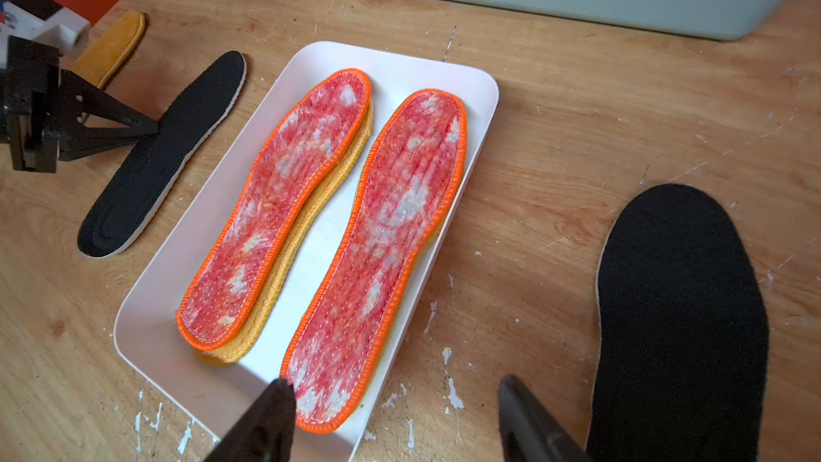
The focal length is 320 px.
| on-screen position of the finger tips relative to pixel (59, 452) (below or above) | above |
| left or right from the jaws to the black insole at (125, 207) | left |
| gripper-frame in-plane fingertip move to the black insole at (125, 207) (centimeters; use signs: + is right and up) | -26.3, -4.9 |
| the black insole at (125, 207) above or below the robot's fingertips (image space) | above |
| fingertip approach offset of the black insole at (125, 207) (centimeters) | 21.5 |
